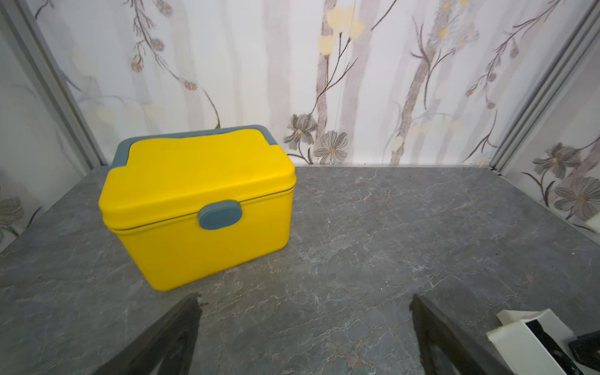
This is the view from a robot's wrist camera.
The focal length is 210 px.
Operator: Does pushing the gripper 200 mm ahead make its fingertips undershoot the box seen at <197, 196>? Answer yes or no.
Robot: No.
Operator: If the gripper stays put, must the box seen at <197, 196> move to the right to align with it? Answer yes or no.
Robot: Yes.
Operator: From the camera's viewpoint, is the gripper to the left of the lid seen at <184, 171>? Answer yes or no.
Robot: No.
